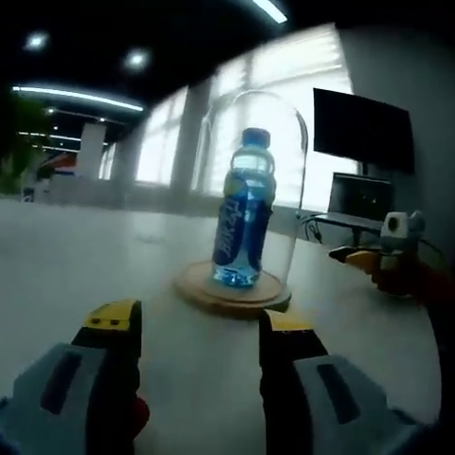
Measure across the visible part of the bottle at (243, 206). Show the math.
True size ≈ 6.4 cm
Endpoints: (223, 203), (271, 211)
Apparent size = √((271 - 223)² + (211 - 203)²) = 49 px
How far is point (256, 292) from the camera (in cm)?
24.3
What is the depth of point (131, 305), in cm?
10.0
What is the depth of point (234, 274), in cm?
25.4
